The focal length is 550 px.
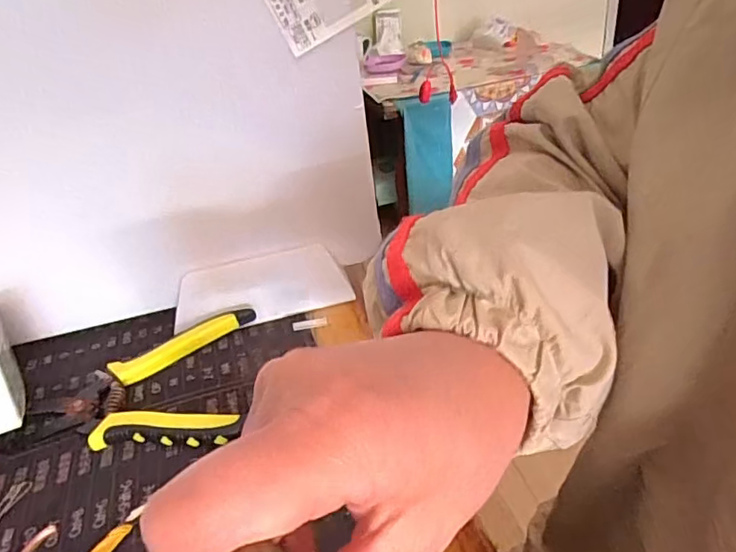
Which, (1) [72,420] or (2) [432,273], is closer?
(2) [432,273]

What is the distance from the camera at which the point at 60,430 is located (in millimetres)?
338

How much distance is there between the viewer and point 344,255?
436 mm

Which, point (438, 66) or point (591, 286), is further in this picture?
point (438, 66)

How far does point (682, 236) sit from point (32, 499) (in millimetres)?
354

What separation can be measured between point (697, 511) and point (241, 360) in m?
0.275

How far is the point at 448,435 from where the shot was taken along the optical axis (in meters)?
0.147

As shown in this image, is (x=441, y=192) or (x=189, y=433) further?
(x=441, y=192)

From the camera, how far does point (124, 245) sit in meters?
0.391

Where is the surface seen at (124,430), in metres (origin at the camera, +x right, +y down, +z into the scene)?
(-0.144, 0.091, 0.323)

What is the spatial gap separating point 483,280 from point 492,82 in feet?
5.084

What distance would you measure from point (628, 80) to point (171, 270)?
0.319 m

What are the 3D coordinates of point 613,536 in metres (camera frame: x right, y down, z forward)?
(0.151, 0.161, 0.342)

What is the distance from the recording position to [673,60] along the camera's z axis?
225 millimetres

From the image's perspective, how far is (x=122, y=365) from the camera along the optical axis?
1.211ft

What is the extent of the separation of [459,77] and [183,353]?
57.10 inches

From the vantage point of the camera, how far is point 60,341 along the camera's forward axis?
1.348 feet

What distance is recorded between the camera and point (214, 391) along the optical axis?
0.354m

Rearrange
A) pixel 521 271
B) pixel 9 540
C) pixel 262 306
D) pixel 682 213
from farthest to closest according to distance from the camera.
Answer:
pixel 262 306 → pixel 9 540 → pixel 682 213 → pixel 521 271

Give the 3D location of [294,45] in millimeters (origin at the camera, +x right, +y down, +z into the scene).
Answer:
(-47, -145, 345)

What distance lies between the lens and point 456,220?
0.719ft

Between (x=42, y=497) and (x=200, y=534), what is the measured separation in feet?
0.824

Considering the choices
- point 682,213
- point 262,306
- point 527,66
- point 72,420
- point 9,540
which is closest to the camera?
point 682,213
